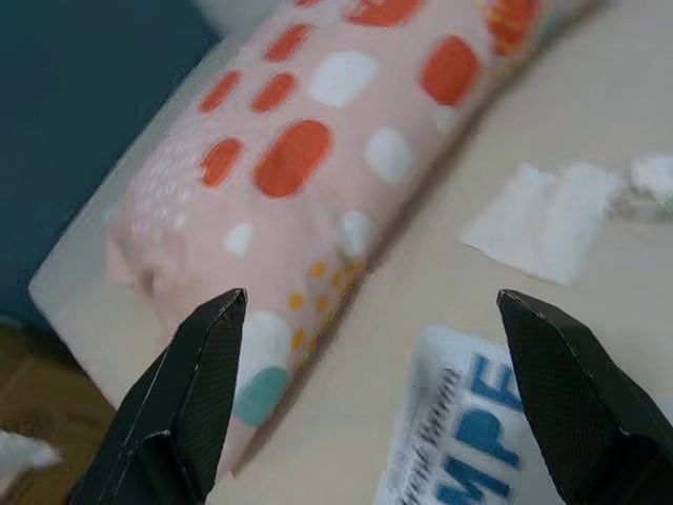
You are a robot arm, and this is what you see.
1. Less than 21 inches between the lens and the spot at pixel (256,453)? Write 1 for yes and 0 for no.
1
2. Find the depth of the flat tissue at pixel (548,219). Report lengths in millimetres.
328
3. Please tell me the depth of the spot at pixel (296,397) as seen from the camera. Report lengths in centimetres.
34.4
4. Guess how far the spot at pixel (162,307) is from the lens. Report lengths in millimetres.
353
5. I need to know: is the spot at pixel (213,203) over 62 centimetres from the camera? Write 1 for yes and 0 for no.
0
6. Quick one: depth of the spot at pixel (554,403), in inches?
3.3
